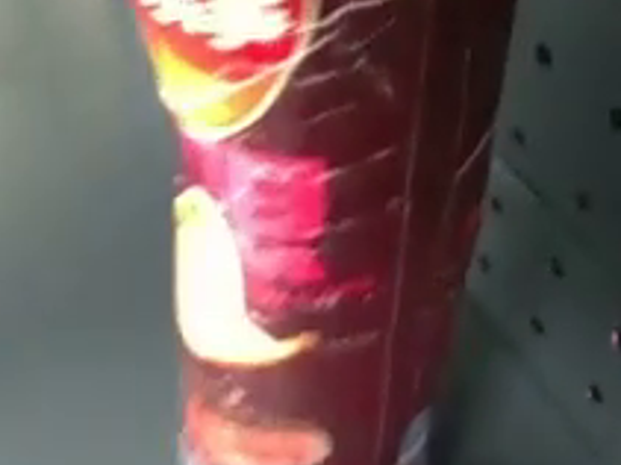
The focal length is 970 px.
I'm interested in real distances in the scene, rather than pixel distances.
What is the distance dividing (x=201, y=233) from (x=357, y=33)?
0.173ft

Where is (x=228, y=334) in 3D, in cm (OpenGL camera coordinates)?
(-1.6, -2.0, -18.4)

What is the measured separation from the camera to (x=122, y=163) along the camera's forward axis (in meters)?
0.333

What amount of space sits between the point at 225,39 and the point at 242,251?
0.145 feet

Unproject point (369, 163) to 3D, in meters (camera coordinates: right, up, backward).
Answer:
(0.009, 0.011, -0.152)

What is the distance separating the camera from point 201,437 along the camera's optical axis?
21.8cm

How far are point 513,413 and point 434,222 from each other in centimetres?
12.1

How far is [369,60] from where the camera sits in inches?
5.41

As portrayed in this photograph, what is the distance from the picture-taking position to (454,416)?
0.893 ft

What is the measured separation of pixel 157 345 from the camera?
0.286 meters

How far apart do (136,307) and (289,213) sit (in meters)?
0.148

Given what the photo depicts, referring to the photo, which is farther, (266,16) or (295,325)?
(295,325)

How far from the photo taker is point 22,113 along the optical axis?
1.137 ft

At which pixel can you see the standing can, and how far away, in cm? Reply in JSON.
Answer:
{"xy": [322, 163], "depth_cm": 15.1}

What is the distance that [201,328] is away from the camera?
0.188m

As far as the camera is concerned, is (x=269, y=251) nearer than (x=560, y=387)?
Yes

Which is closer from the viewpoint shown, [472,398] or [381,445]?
[381,445]

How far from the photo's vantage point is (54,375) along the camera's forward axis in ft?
0.908
